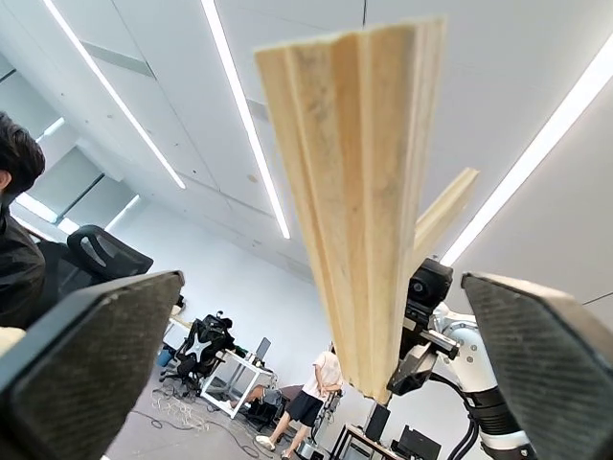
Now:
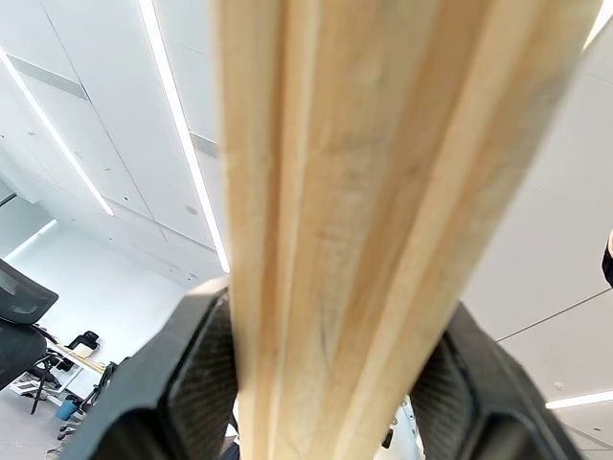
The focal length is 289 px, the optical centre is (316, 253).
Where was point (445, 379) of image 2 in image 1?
on the gripper
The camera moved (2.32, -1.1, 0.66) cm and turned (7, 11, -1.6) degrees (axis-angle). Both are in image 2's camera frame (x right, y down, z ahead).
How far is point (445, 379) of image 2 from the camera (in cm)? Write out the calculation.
Same point in image 1: it moves with the camera, so can't triangulate
Depth by eye ~ 6.2 cm
